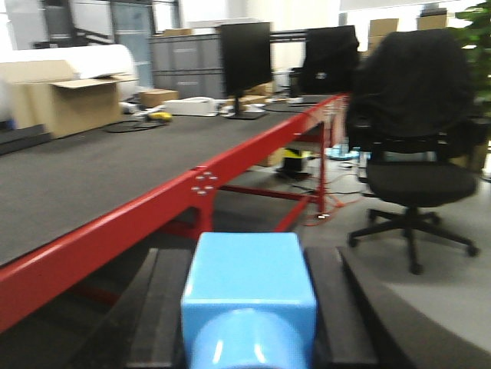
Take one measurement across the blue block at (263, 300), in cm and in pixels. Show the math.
True span ~ 3.0 cm
Edge pixels: (182, 300), (315, 300)
Apparent span = 315 - 182 = 133 px
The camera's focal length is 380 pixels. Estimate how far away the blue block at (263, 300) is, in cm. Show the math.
Distance = focal length * true span / apparent span = 380 * 3.0 / 133 = 8.6 cm
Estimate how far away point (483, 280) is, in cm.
216.8
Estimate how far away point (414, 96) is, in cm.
232.0
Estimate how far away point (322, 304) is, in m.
0.089
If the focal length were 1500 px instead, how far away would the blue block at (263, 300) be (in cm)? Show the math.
Distance = focal length * true span / apparent span = 1500 * 3.0 / 133 = 33.8 cm
